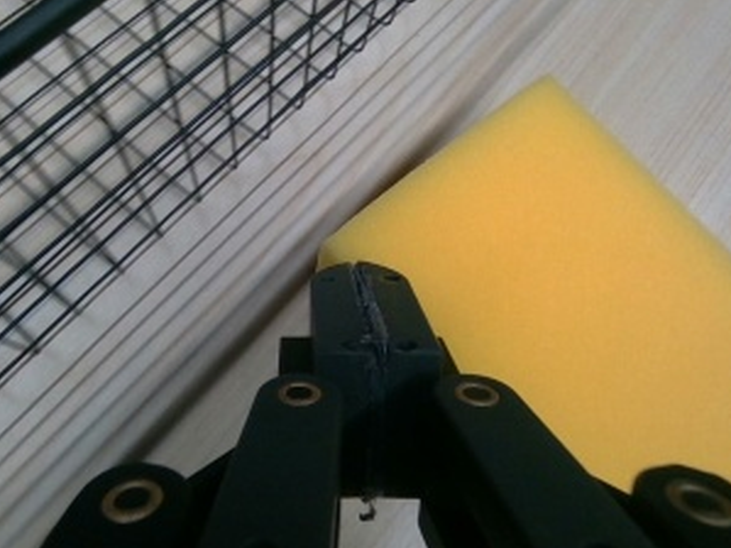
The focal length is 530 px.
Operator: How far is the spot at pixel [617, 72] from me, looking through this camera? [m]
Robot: 0.175 m
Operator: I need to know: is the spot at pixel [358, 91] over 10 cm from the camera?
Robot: yes
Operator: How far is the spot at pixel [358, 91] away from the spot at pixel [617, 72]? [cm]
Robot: 8.4 cm
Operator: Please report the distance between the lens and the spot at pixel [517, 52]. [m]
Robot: 0.170 m
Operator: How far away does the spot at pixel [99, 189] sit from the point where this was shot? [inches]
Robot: 5.2 in
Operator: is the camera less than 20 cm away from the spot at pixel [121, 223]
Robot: yes
